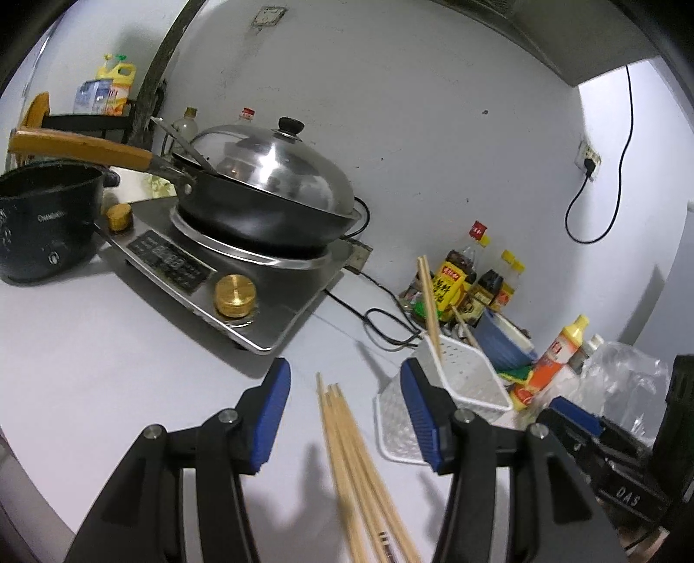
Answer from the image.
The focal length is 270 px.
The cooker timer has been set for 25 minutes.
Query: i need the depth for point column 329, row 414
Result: 0.269 m
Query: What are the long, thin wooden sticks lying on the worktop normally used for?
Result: They appear to be chopsticks, which are normally used for picking up food.
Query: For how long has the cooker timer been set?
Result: 25 minutes.
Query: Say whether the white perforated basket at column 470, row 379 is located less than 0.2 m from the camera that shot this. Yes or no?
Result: No
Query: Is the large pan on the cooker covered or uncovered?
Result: The large pan is covered with a domed metal lid.
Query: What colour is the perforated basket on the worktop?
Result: The perforated basket is white.
